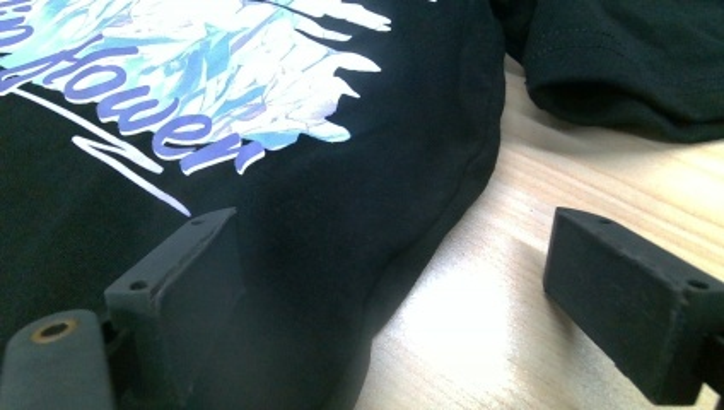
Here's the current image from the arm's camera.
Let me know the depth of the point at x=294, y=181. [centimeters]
11.1 cm

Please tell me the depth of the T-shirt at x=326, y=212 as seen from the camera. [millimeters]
105 mm

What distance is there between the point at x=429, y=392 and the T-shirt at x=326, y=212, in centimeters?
5.3 cm

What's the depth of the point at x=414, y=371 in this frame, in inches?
3.6 in

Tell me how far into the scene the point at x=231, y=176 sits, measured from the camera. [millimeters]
114 mm

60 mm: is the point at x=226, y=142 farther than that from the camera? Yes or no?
Yes

